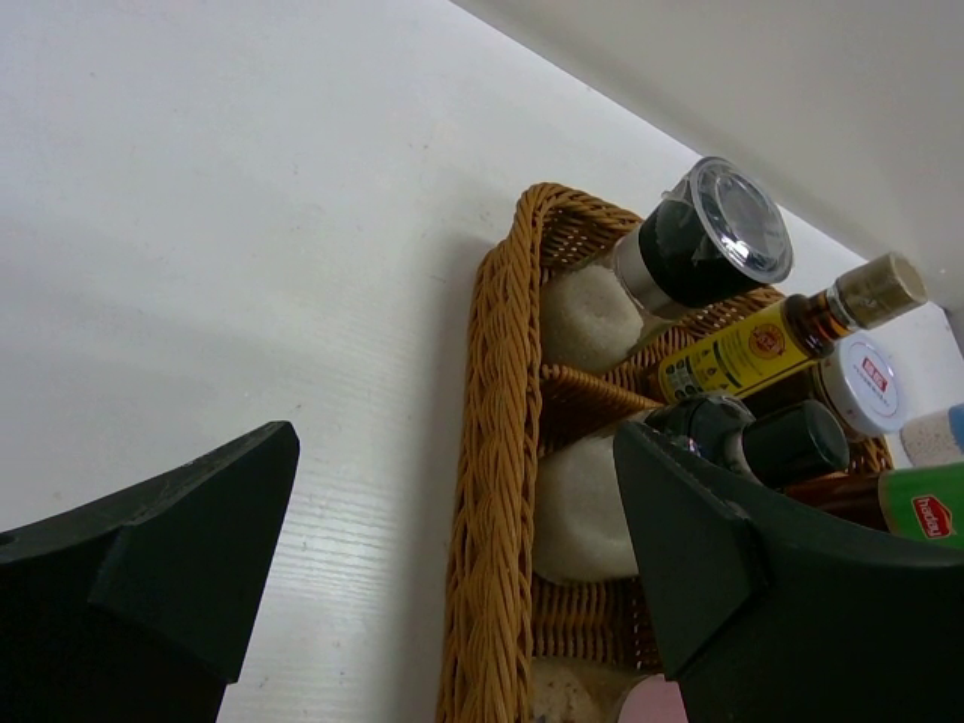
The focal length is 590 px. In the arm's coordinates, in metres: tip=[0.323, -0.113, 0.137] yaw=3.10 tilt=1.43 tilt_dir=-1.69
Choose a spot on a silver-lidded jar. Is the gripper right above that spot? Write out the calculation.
Silver-lidded jar: at (714, 241)
Where the gripper would land: (307, 541)
Offset right in the image ≈ 0.108 m
Offset up in the image ≈ 0.101 m
Image right, in the arm's axes = (cos(yaw), sin(yaw)) = (cos(3.10), sin(3.10)) = (-0.999, 0.042)
Image up, in the arm's axes = (-sin(yaw), cos(yaw)) = (-0.042, -0.999)
Move = offset right × image right + offset up × image up = 0.108 × (-0.999, 0.042) + 0.101 × (-0.042, -0.999) = (-0.112, -0.096) m
Target = tip + move = (0.323, -0.113) + (-0.112, -0.096) = (0.211, -0.209) m
Length of the move = √((-0.112)² + (-0.096)²) = 0.148 m
Lined up (within 0.02 m)? 0.148 ≥ 0.02, so no
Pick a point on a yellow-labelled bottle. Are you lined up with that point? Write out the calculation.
Yellow-labelled bottle: at (791, 335)
Where the gripper would land: (307, 541)
Offset right in the image ≈ 0.198 m
Offset up in the image ≈ 0.101 m
Image right, in the arm's axes = (cos(yaw), sin(yaw)) = (cos(3.10), sin(3.10)) = (-0.999, 0.042)
Image up, in the arm's axes = (-sin(yaw), cos(yaw)) = (-0.042, -0.999)
Move = offset right × image right + offset up × image up = 0.198 × (-0.999, 0.042) + 0.101 × (-0.042, -0.999) = (-0.202, -0.093) m
Target = tip + move = (0.323, -0.113) + (-0.202, -0.093) = (0.121, -0.206) m
Length of the move = √((-0.202)² + (-0.093)²) = 0.222 m
Lined up (within 0.02 m)? 0.222 ≥ 0.02, so no
